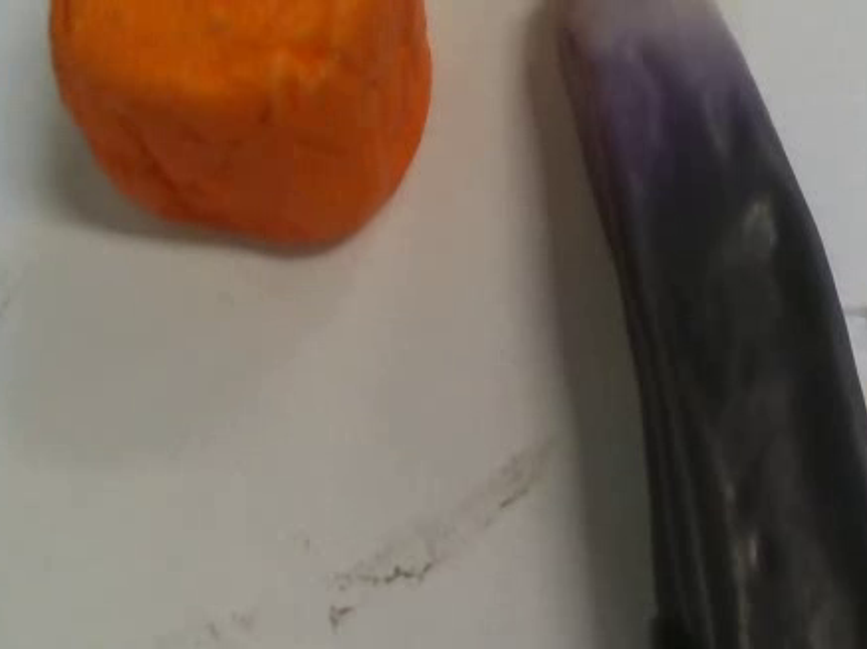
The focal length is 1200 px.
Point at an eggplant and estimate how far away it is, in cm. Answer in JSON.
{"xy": [780, 570], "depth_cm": 16.7}
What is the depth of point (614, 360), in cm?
22.1
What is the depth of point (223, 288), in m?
0.22
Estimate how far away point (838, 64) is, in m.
0.23
